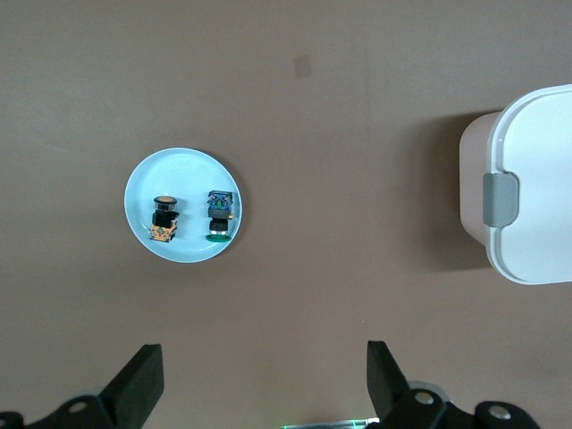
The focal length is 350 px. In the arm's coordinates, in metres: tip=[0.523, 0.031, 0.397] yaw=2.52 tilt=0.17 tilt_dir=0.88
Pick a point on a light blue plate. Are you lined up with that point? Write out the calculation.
Light blue plate: pixel (183, 173)
Going straight down, the gripper lands at: (284, 194)
Error right in the image ≈ -0.159 m
Error up in the image ≈ 0.036 m
Image right, in the arm's axes = (cos(yaw), sin(yaw)) = (cos(2.52), sin(2.52)) = (-0.813, 0.582)
Image up, in the arm's axes = (-sin(yaw), cos(yaw)) = (-0.582, -0.813)
Move = error right × image right + error up × image up = -0.159 × (-0.813, 0.582) + 0.036 × (-0.582, -0.813) = (0.108, -0.122) m
Target = tip + move = (0.523, 0.031) + (0.108, -0.122) = (0.631, -0.091) m
Distance to move = √(0.108² + (-0.122)²) = 0.163 m
Lined up (within 0.02 m)? 0.163 ≥ 0.02, so no
